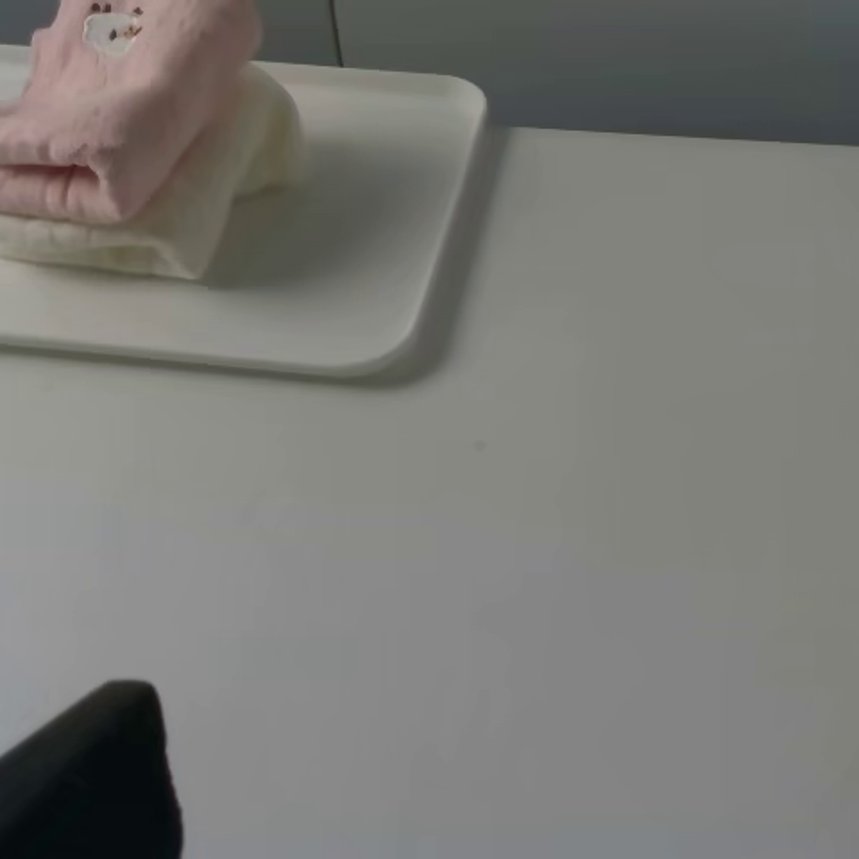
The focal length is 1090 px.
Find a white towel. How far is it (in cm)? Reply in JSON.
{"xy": [251, 153], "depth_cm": 52.2}
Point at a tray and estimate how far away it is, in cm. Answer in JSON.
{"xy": [319, 285], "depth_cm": 53.0}
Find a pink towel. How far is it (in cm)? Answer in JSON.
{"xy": [131, 76], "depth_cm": 46.6}
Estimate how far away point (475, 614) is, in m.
0.420
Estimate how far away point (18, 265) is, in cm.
53.2
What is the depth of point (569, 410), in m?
0.485
